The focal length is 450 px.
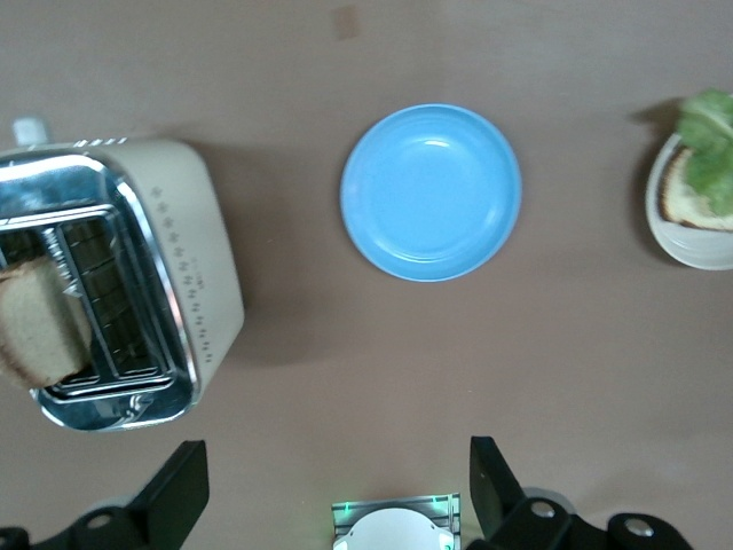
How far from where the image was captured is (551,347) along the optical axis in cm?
58.7

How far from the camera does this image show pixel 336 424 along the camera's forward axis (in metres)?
0.621

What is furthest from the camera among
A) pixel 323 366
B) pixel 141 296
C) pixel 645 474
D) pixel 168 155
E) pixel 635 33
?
pixel 645 474

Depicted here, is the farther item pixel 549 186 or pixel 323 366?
pixel 323 366

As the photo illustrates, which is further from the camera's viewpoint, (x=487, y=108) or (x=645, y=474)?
(x=645, y=474)

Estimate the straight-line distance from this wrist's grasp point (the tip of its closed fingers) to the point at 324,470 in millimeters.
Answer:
533

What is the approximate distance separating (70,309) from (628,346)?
638 mm

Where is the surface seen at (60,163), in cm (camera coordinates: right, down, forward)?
(-22.7, -8.5, 32.2)

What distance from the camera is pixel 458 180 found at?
50.5 cm

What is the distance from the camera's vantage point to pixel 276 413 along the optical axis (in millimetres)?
614

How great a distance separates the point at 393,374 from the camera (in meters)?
0.596

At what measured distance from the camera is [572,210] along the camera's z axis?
52.7 centimetres

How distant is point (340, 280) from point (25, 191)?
1.051 feet

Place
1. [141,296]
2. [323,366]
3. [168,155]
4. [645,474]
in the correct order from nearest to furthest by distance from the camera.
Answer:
[141,296], [168,155], [323,366], [645,474]

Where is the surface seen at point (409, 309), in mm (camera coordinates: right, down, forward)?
(50, 38, 566)

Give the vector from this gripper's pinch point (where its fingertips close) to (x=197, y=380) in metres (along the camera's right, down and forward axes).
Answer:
(-0.145, 0.029, 0.234)

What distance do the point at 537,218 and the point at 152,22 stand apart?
47.2 centimetres

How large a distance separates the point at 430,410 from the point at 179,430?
1.159 feet

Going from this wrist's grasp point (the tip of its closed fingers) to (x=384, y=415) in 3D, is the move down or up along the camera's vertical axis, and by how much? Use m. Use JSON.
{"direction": "down", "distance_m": 0.126}

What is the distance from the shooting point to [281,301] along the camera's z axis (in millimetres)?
559

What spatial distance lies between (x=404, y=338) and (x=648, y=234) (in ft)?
1.071

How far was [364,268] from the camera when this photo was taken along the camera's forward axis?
0.546 m

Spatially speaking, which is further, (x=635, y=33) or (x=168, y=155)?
(x=635, y=33)

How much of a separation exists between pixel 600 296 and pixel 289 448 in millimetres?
472

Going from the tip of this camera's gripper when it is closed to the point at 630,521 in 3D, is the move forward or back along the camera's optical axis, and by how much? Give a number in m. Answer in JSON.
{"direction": "back", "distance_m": 0.067}

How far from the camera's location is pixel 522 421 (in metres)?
0.625

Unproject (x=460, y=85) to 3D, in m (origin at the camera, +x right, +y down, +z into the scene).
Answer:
(0.099, -0.211, 0.480)
